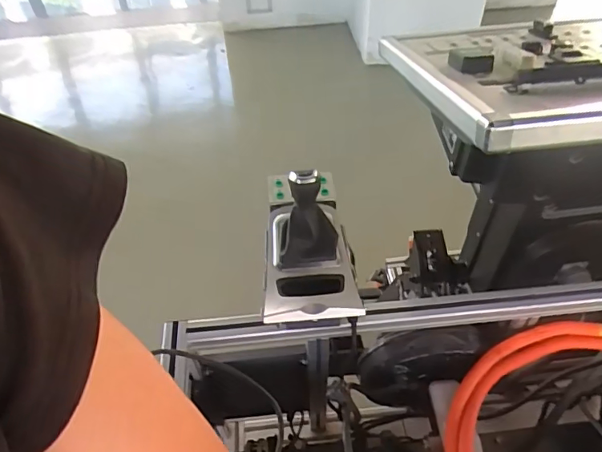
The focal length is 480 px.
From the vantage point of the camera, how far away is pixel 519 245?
1084 mm

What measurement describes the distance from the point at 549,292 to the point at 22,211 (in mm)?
862

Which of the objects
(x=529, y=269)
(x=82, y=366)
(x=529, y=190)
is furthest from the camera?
(x=529, y=269)

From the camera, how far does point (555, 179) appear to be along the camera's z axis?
0.941 meters

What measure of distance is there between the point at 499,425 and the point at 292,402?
0.472m

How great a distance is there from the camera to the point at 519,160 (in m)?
0.905

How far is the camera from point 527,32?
112.8 cm

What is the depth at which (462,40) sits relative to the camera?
1140 mm

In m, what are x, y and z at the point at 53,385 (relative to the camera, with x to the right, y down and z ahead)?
(-0.108, 0.070, 0.212)

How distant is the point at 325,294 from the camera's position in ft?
2.419

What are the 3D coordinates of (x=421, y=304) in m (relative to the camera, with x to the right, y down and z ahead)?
(0.212, 0.139, 0.852)

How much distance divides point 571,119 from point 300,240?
422 mm

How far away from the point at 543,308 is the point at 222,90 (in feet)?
7.199

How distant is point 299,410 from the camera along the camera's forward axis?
114.8cm

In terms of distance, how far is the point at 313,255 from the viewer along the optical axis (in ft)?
2.549

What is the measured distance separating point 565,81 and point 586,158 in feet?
0.686

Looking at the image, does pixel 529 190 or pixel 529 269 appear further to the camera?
pixel 529 269

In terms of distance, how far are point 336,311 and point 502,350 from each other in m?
0.348

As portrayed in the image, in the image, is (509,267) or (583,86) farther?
(509,267)

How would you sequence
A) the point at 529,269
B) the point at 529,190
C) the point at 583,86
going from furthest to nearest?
the point at 529,269 → the point at 529,190 → the point at 583,86

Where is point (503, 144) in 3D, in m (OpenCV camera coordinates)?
(0.278, -0.112, 0.662)

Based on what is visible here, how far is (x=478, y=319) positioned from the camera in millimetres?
849

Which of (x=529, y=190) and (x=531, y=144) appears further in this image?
(x=529, y=190)
